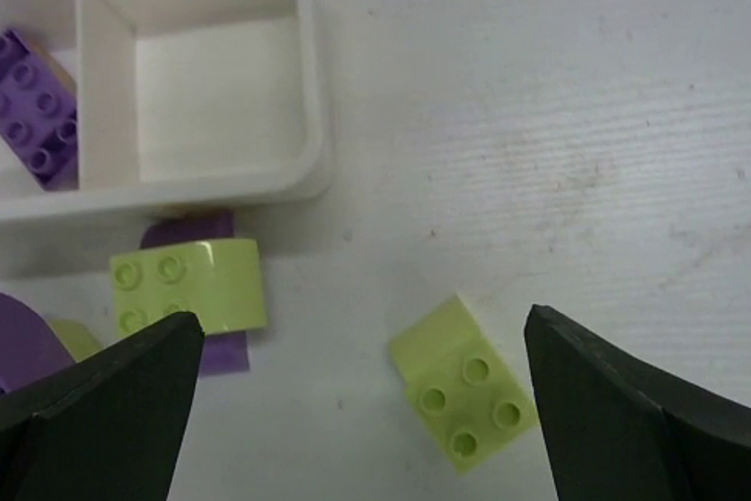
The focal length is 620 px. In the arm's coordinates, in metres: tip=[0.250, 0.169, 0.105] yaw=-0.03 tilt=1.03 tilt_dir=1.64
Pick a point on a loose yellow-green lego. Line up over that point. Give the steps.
Loose yellow-green lego: at (466, 383)
Going straight down, the gripper lands at: (405, 326)
Offset right in the picture ≈ 0.024 m
Offset up in the picture ≈ -0.017 m
Picture right, in the arm's axes = (cos(yaw), sin(yaw)) = (cos(-0.03), sin(-0.03)) = (1.000, -0.030)
Picture up, in the arm's axes = (-sin(yaw), cos(yaw)) = (0.030, 1.000)
Move = offset right × picture right + offset up × picture up = 0.024 × (1.000, -0.030) + (-0.017) × (0.030, 1.000) = (0.023, -0.018) m
New position = tip + move = (0.250, 0.169) + (0.023, -0.018) = (0.273, 0.151) m
Length of the move = √(0.023² + (-0.018)²) = 0.029 m
Lined up before the move (within 0.02 m)? 0.029 ≥ 0.02, so no
